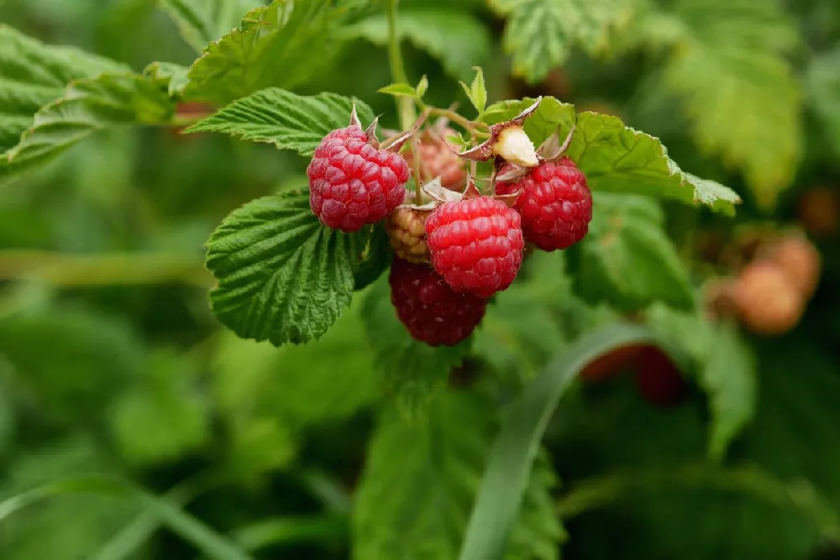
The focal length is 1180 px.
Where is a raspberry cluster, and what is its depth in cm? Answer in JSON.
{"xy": [448, 217], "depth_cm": 22.1}
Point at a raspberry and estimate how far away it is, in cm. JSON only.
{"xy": [354, 180], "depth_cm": 21.5}
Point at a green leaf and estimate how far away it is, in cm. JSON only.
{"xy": [285, 118], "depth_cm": 23.3}
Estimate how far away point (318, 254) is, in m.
0.235
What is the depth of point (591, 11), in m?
0.304
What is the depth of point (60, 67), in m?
0.271
